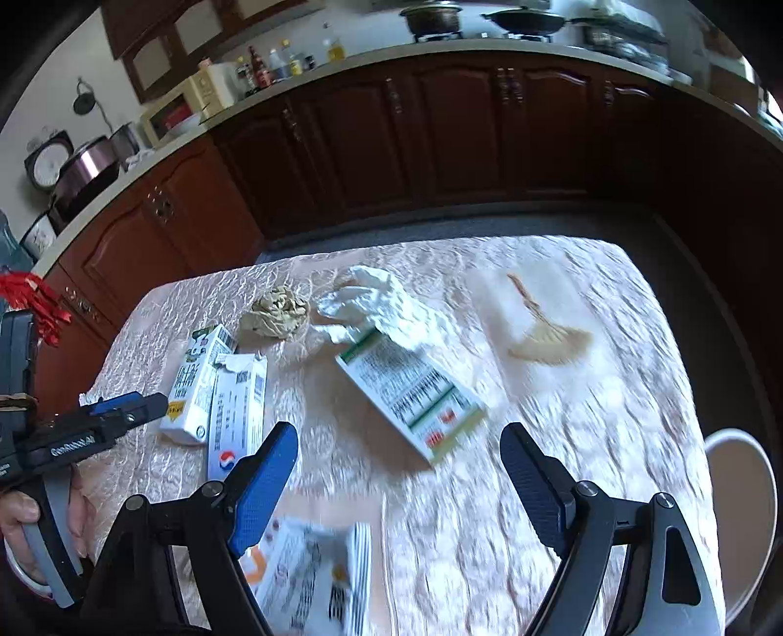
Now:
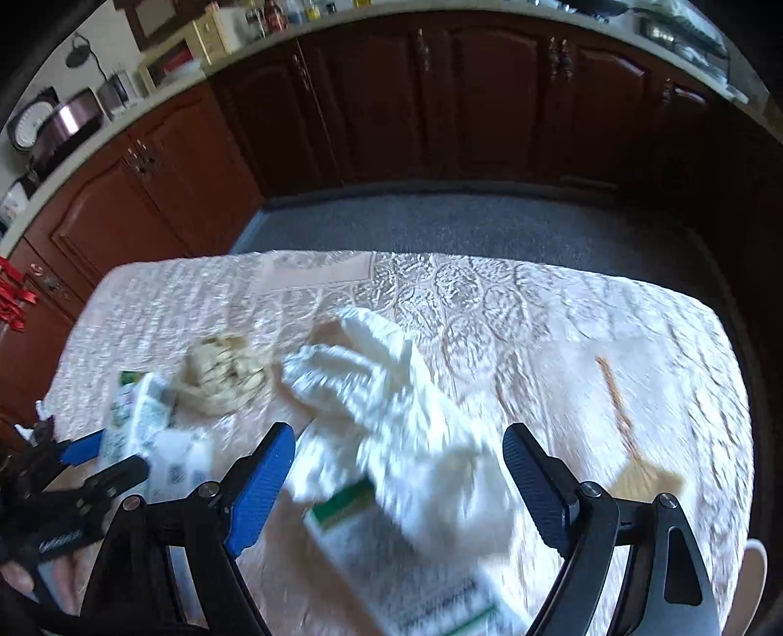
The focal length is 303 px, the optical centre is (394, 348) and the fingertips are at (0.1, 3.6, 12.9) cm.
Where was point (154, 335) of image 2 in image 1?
[211, 315]
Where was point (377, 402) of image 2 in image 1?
[374, 300]
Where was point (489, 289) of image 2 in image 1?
[438, 253]
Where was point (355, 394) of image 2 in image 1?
[362, 300]
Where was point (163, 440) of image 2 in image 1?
[231, 359]
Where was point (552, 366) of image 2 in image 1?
[478, 282]
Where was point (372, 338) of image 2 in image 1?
[370, 276]
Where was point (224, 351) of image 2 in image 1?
[281, 294]
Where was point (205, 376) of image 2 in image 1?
[271, 307]
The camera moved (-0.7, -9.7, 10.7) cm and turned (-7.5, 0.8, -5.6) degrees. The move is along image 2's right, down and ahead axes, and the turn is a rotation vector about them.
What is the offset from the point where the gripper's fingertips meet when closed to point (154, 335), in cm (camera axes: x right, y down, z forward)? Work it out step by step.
Same point in image 1: (211, 315)
Lens distortion: too large to triangulate
Estimated depth ~ 22.3 cm
Right of the camera ~ -23.0 cm
Down from the camera ~ -1.2 cm
From the fingertips = (right, down, depth) - fingertips = (-23.0, -1.2, 22.3) - (0.1, 3.6, 12.9) = (-23.1, -4.8, 9.4) cm
Between the fingers? no
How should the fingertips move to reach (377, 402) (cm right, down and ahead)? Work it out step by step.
Same point in image 1: (374, 300)
Lens distortion: small
Corrected for the turn = (374, 300) rotated by (7.5, -0.8, 5.6) degrees = (376, 256)
Shift in y = 256 - 402 = -146 px
Pixels from centre = 256 - 348 = -92 px
Depth = (focal length * move down - pixels from centre * move ahead) / shift = (303 * (-9.7) - (-92) * 10.7) / (-146) = (-2939.1 - (-984.4)) / (-146) = -1954.7 / (-146) = 13.4 cm
Right of the camera = (x - centre x) * depth / focal length = (377 - 394) * 13.4 / 303 = -0.8 cm
Down from the camera = (y - centre y) * depth / focal length = (402 - 348) * 13.4 / 303 = 2.4 cm
From the fingertips = (right, down, depth) - fingertips = (-0.8, 2.4, 13.4) - (0.1, 3.6, 12.9) = (-0.9, -1.2, 0.5) cm
Between the fingers? maybe
